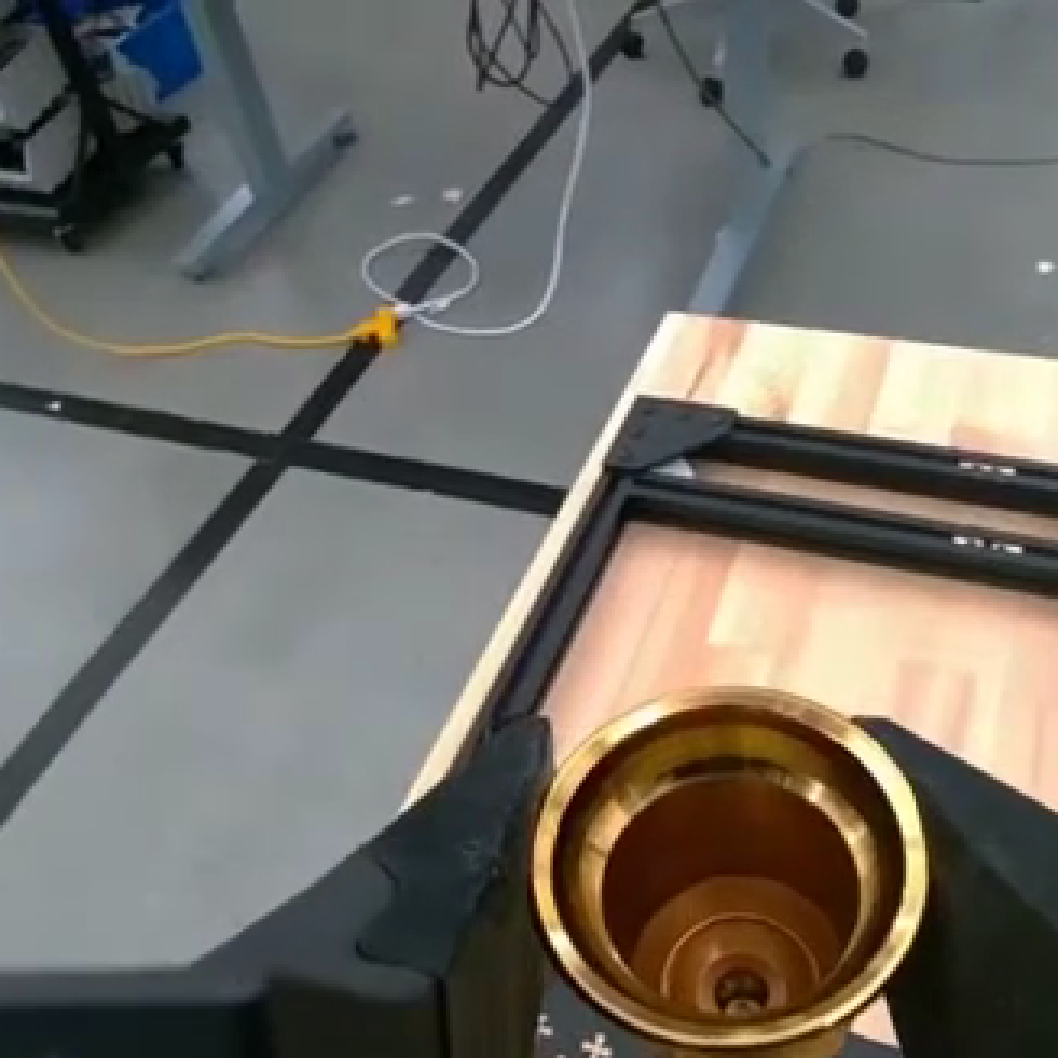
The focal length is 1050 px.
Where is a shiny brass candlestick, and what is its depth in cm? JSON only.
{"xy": [729, 862], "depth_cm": 9.6}
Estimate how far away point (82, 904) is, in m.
1.39
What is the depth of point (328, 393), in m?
2.07
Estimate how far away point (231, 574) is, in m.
1.76
